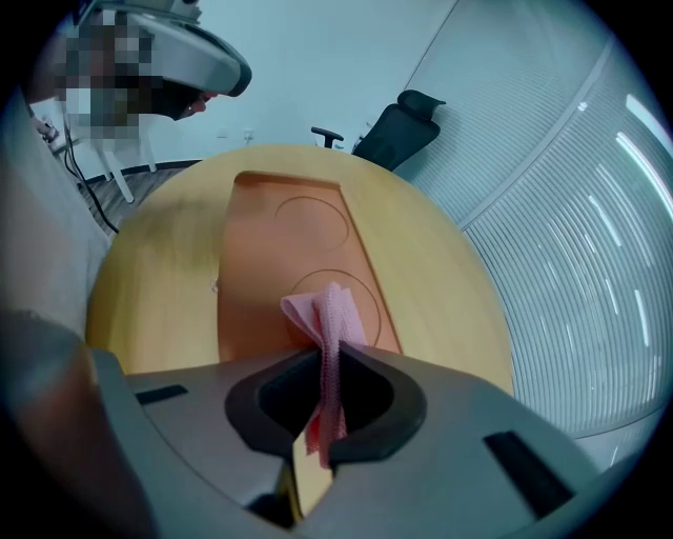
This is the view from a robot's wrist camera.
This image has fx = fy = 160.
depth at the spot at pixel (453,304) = 31 centimeters
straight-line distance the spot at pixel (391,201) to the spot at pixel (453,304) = 33 centimeters
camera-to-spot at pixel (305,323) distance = 10 centimeters
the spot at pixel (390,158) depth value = 85 centimeters
